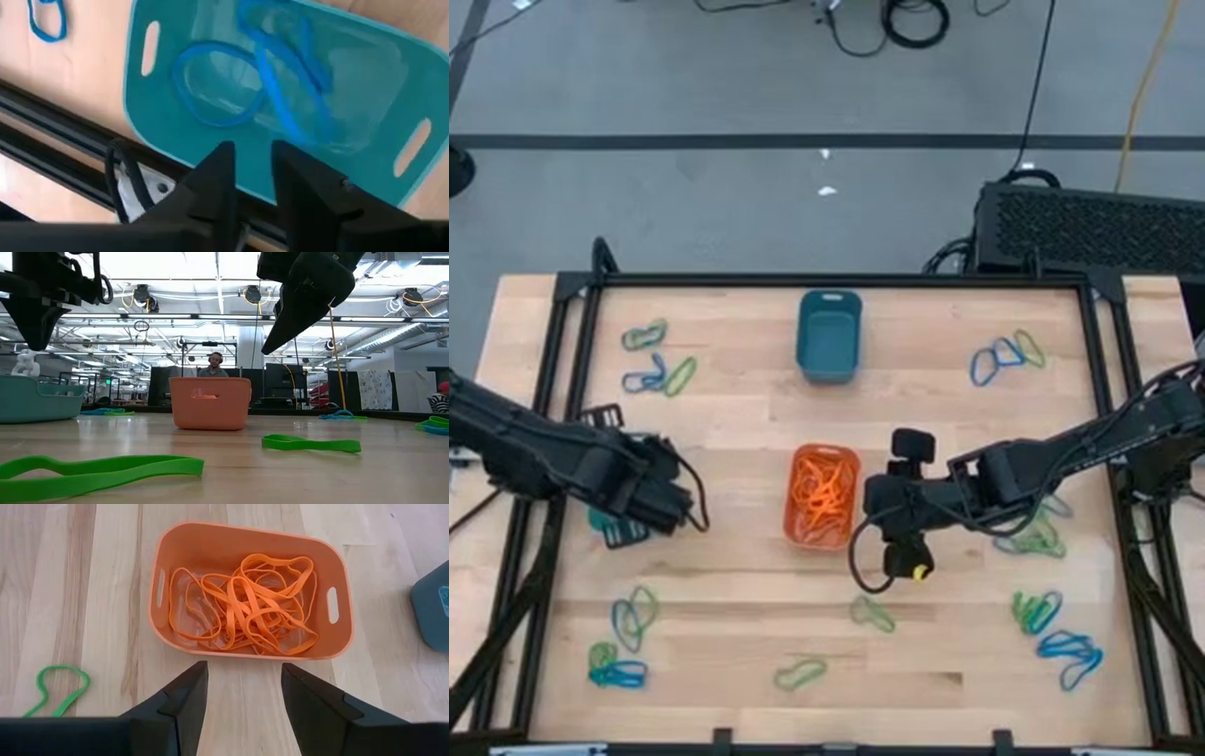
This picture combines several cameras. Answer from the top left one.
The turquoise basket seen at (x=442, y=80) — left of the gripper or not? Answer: Nope.
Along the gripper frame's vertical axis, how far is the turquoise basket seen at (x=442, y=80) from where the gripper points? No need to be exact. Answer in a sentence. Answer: Go 0.02 metres up.
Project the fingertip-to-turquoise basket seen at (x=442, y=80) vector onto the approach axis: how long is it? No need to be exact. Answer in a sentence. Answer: I'd say 0.03 metres.
